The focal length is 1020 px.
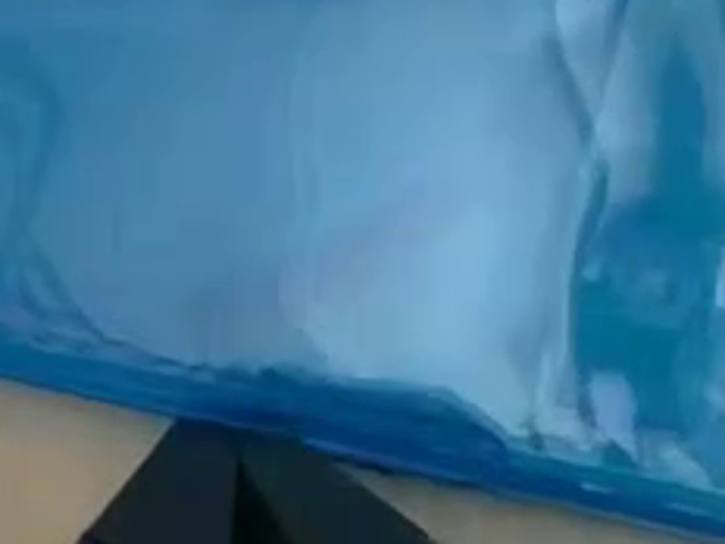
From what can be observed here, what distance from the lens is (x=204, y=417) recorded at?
10.1cm

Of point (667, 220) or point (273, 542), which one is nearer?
point (273, 542)

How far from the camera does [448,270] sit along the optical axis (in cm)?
10.5

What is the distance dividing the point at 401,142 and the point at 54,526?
0.053 meters

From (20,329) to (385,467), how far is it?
40 mm

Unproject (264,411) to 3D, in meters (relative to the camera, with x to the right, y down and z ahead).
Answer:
(-0.010, 0.014, 0.102)

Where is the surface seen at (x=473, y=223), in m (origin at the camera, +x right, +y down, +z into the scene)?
(0.010, -0.005, 0.107)

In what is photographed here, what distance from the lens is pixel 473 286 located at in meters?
0.105

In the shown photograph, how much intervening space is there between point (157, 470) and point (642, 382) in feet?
0.157

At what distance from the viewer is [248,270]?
0.339 ft

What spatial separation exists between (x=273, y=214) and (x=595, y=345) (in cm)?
3.4

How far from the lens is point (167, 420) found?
0.334ft

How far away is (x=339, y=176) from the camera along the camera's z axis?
0.106 metres

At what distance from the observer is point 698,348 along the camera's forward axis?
0.107 metres

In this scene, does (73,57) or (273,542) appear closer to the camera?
(273,542)

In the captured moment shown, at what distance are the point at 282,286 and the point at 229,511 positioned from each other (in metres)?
0.027

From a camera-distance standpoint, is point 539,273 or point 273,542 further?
point 539,273

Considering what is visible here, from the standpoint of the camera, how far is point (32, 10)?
0.350 ft

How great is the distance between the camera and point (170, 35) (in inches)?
4.23

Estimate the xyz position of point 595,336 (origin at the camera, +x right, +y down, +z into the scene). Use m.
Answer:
(0.022, 0.006, 0.106)

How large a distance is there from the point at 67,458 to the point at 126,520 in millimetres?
27
